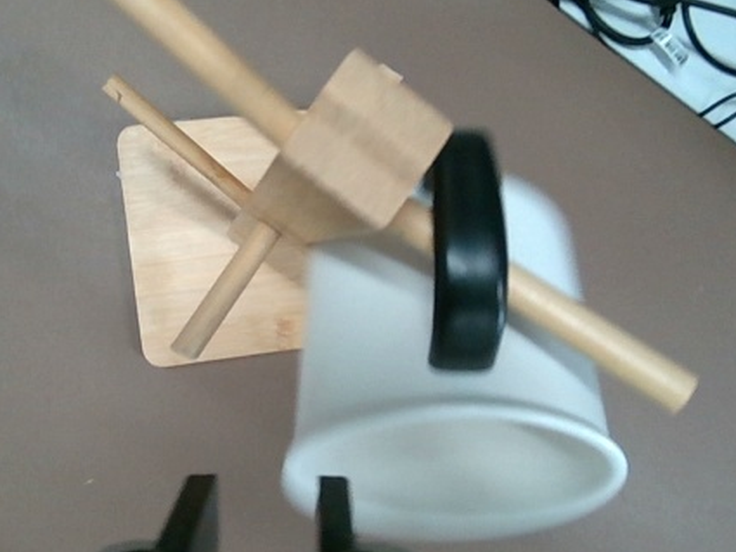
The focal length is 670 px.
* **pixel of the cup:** <440, 383>
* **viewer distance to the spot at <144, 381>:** 443 mm
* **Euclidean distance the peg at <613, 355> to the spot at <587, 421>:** 27 mm
